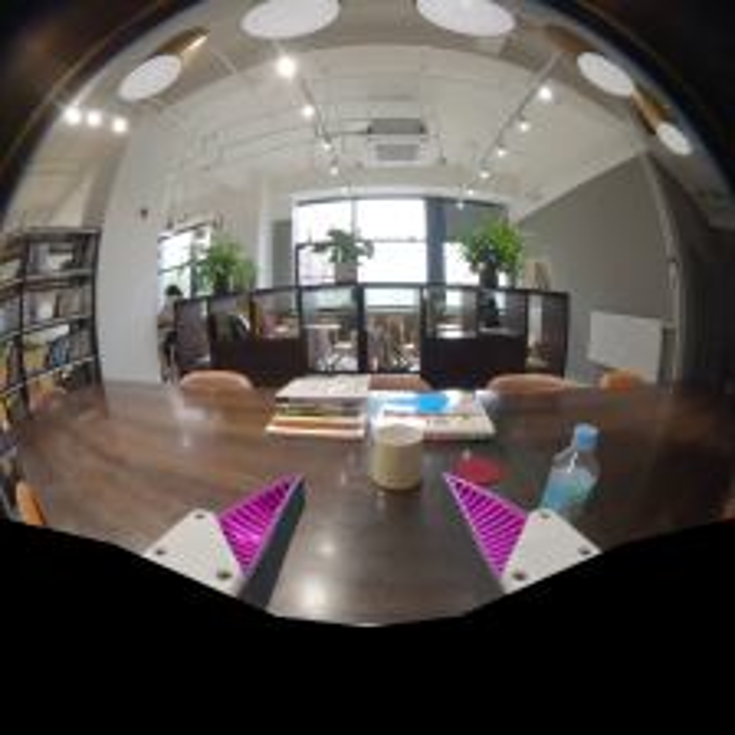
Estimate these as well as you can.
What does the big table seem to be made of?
It seems to be made of dark wood.
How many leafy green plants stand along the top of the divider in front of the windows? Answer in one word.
Three
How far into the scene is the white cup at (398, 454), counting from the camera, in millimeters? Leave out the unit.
436
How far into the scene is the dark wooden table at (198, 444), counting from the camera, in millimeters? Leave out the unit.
580
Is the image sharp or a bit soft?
It is a bit soft, with fine details blurred.
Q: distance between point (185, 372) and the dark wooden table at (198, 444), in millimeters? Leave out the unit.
1812
